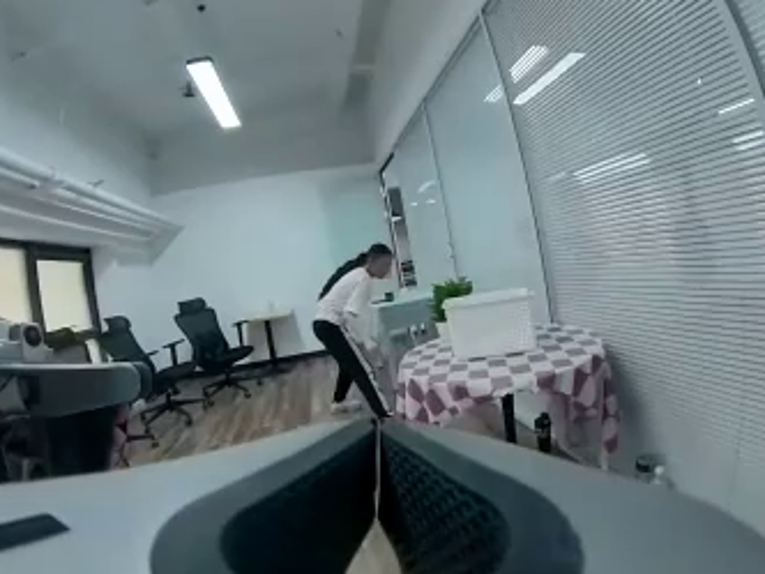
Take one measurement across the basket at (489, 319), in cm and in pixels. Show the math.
Physical span ≈ 32.0 cm
Edges: (447, 330), (532, 319)
Span in pixels = √((532 - 447)² + (330 - 319)²) = 86 px
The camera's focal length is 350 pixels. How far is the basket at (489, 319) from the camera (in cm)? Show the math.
Distance = focal length · physical span / span in pixels = 350 · 32.0 / 86 = 130.2 cm
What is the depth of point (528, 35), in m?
1.39
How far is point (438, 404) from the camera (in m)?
1.10
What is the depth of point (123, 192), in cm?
343.1
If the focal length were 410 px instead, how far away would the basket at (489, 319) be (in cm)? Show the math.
Distance = focal length · physical span / span in pixels = 410 · 32.0 / 86 = 152.6 cm
